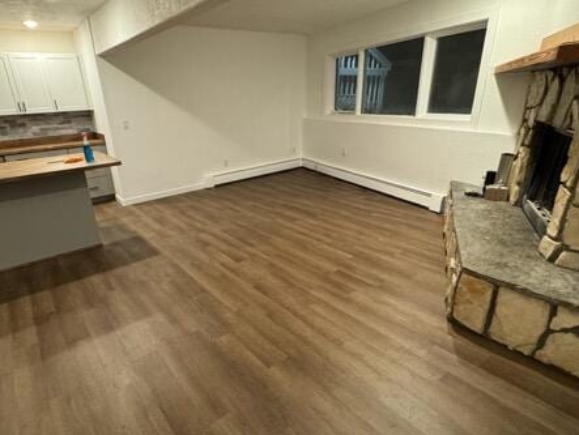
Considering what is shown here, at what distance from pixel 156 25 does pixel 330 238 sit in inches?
99.6

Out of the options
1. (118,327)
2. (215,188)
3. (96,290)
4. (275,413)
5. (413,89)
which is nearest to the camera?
(275,413)

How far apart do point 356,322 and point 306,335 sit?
38cm

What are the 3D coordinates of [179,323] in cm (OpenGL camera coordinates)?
(-80, -76, -215)

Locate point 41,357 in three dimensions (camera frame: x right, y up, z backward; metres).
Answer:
(-1.58, -0.89, -1.80)

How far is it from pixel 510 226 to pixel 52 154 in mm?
5263

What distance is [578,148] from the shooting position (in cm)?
200

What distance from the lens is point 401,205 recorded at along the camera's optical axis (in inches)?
178

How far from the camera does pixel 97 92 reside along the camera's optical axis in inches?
163

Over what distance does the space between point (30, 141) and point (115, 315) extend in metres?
3.70

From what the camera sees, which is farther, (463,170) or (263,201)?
(263,201)

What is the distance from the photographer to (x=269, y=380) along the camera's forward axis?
1746 millimetres

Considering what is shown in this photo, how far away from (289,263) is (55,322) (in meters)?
1.94

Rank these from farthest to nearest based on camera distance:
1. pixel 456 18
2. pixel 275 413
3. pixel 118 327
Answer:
pixel 456 18 > pixel 118 327 > pixel 275 413

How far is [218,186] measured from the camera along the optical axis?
5.47 metres

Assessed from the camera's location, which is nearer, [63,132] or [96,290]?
[96,290]

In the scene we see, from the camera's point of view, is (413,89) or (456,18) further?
(413,89)

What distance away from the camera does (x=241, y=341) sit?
6.60 ft

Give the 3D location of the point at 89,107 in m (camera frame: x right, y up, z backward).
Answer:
(-3.05, 1.65, -4.52)

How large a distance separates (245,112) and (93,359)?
4.65m

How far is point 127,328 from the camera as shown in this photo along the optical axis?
208 centimetres

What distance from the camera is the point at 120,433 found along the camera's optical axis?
4.61 ft

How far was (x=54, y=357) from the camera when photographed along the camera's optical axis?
1.80 meters
